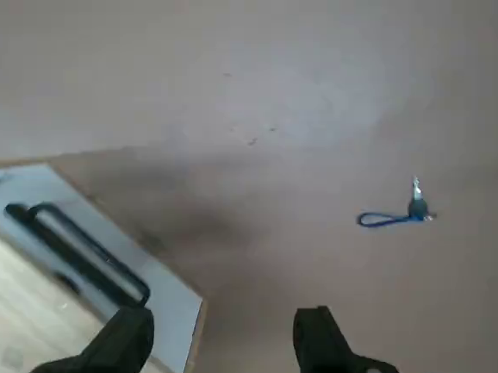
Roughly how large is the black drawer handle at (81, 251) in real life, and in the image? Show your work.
Physical size ≈ 16.7 cm
Edges: (29, 208), (145, 303)
Apparent size = sqrt((145 - 29)^2 + (303 - 208)^2) = 150 px
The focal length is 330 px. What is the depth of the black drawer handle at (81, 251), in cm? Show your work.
Distance from the camera = focal length * physical size / apparent size = 330 * 16.7 / 150 = 36.7 cm
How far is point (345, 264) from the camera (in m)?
0.545
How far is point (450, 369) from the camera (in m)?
0.588
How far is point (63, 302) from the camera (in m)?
0.336
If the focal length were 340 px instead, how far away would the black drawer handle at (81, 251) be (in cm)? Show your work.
Distance from the camera = focal length * physical size / apparent size = 340 * 16.7 / 150 = 37.9 cm
